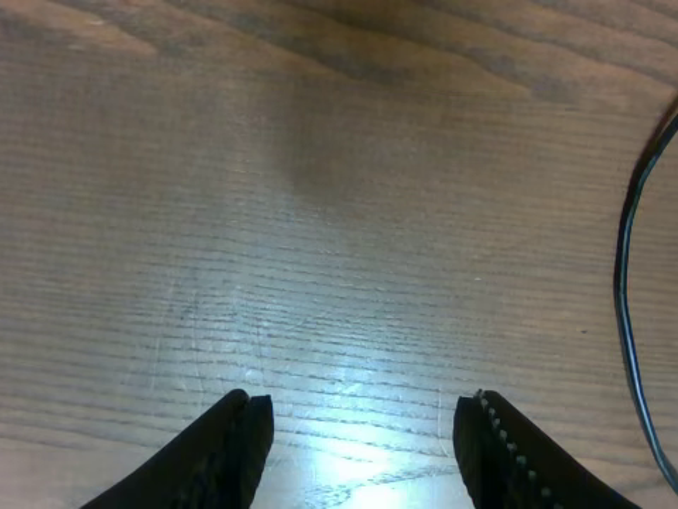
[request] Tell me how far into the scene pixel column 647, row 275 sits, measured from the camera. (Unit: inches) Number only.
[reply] 8.4
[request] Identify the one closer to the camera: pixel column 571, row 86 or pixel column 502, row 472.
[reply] pixel column 502, row 472
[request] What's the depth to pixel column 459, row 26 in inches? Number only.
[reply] 7.5
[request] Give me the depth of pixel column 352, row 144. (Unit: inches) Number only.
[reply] 7.8
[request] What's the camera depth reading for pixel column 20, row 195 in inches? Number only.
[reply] 7.9
